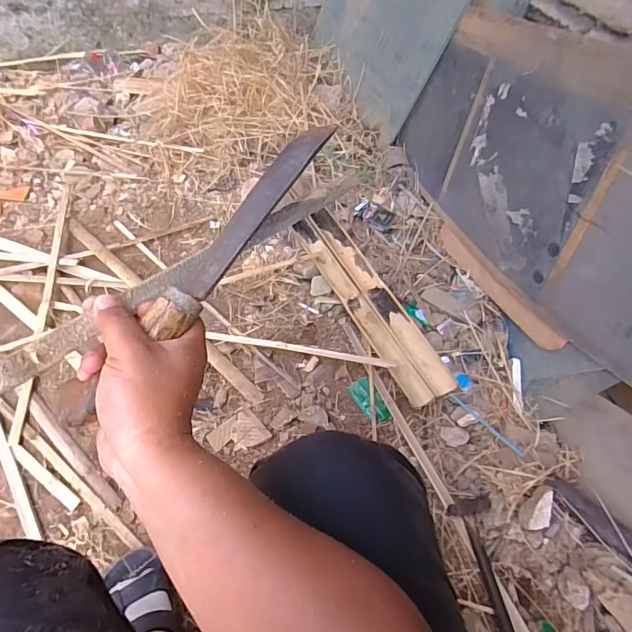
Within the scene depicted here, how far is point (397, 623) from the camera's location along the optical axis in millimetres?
272

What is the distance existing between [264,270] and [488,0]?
88.5 centimetres

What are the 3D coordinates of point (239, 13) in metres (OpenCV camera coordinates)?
(-0.265, -1.053, 1.536)

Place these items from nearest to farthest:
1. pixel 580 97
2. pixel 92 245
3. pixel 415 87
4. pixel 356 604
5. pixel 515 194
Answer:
pixel 356 604
pixel 580 97
pixel 515 194
pixel 92 245
pixel 415 87

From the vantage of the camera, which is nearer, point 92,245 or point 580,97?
point 580,97

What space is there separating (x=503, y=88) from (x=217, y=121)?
0.847 m

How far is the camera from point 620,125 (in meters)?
0.668

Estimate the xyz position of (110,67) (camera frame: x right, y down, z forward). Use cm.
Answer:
(-78.2, -94.2, 167.5)

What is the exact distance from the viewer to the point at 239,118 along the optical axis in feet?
4.536

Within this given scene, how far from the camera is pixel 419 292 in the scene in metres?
1.051

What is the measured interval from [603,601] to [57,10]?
2.306 m

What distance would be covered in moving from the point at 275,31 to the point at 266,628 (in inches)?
72.01

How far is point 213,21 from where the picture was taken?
171.2 centimetres

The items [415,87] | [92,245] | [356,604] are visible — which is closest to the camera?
[356,604]

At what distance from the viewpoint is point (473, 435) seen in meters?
0.884

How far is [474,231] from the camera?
103.4 cm

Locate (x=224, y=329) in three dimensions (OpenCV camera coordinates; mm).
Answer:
(-210, 31, 1014)

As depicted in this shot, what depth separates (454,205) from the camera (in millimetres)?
1098

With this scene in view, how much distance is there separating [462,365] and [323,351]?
0.988 feet

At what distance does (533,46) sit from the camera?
0.856 meters

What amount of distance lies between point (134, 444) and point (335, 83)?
159.1cm

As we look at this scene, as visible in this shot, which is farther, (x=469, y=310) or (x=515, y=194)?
(x=469, y=310)

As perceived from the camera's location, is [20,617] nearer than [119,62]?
Yes
